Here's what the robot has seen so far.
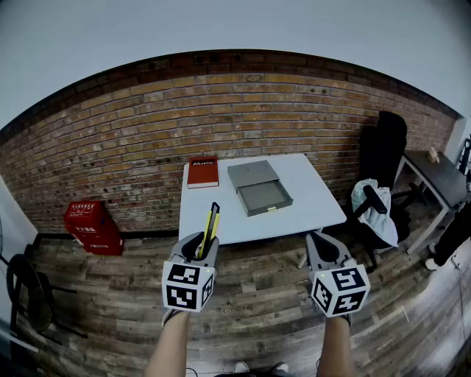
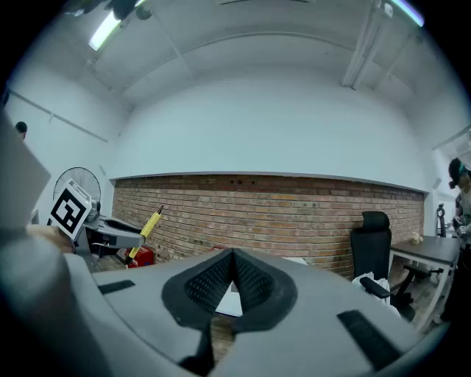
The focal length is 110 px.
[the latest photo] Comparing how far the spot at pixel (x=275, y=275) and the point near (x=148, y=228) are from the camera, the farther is the point near (x=148, y=228).
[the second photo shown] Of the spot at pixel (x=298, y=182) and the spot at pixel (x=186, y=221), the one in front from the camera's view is the spot at pixel (x=298, y=182).
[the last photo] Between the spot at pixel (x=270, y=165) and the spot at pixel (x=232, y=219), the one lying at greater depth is the spot at pixel (x=232, y=219).
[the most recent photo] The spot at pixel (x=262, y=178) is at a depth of 92.6 centimetres.
